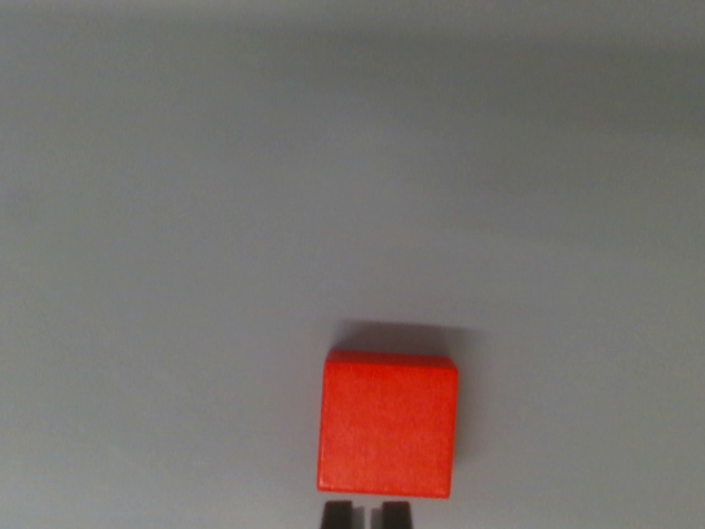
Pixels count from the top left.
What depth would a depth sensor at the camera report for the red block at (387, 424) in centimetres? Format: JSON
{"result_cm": 25.8}
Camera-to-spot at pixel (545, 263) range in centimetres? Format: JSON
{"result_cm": 27.3}
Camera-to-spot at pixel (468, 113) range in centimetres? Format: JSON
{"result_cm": 27.0}
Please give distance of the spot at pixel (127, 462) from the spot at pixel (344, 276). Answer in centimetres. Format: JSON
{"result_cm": 10.1}
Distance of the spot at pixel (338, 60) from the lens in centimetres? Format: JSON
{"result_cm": 26.9}
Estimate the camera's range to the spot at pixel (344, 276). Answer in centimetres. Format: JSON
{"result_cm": 27.5}
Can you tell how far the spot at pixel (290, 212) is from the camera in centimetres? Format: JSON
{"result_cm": 27.4}
